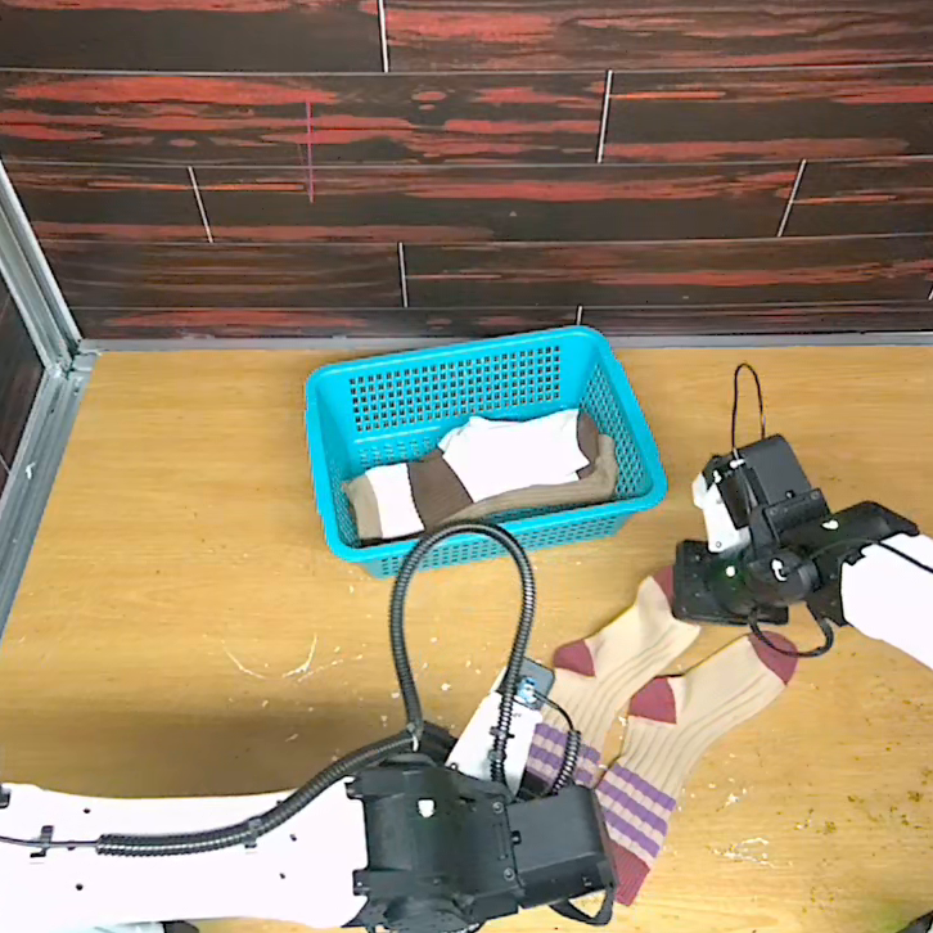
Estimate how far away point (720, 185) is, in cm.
105.7
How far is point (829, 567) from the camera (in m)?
0.62
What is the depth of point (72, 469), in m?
1.11
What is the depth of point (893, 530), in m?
0.63
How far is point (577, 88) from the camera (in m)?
0.96
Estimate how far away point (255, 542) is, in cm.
104.4
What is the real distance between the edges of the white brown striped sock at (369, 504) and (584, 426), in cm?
24.9
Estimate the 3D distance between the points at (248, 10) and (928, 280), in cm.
86.5
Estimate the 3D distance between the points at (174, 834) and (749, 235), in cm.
91.4
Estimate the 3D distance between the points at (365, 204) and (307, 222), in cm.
7.3
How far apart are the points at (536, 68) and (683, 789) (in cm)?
70.7
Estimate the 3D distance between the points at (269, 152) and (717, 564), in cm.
63.3
